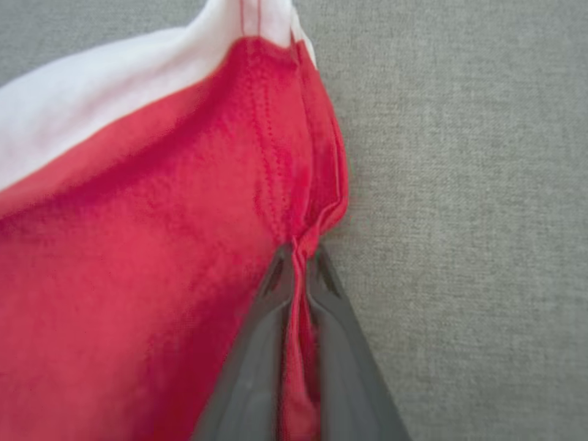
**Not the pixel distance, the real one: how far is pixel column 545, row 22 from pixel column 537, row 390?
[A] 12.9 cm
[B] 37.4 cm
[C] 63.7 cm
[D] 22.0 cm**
A

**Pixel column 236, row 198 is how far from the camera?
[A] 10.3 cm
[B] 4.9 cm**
A

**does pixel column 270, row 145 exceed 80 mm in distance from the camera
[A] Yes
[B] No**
A

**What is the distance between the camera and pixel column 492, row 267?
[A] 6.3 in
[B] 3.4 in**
B

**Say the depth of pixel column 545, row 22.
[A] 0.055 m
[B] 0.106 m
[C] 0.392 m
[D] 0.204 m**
B

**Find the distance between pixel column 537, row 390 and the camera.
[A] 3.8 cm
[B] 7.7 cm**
B

